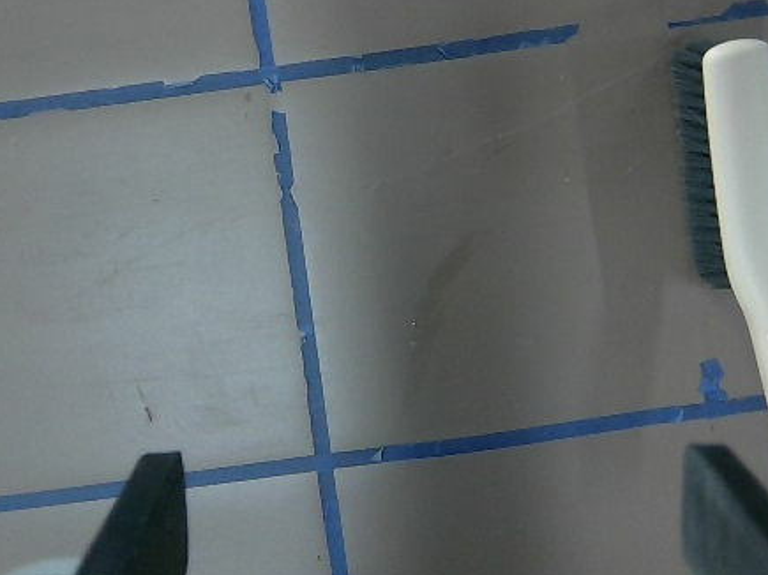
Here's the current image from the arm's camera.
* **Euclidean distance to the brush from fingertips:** 346 millimetres
